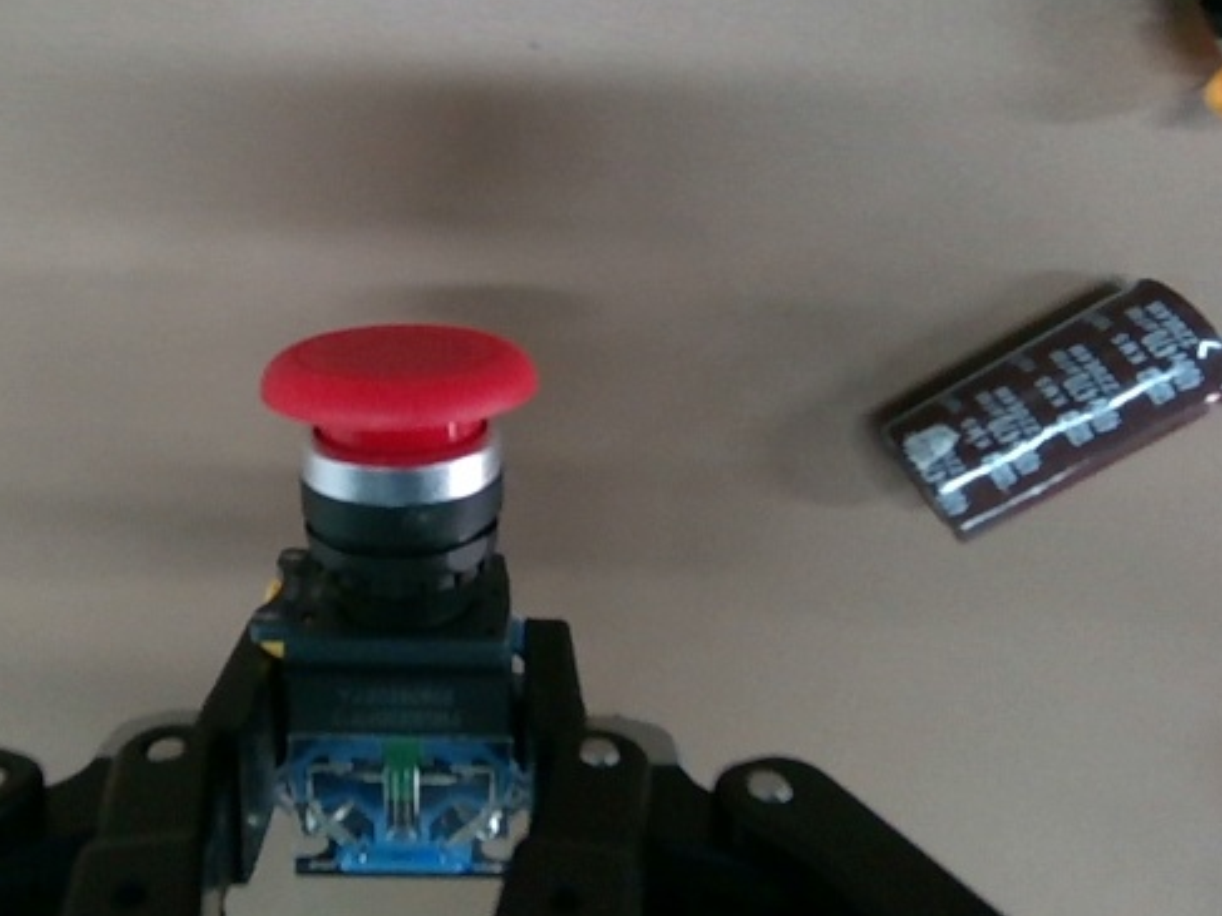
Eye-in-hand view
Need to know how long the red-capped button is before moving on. 3.8 cm.
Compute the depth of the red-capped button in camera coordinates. 13.0 cm.
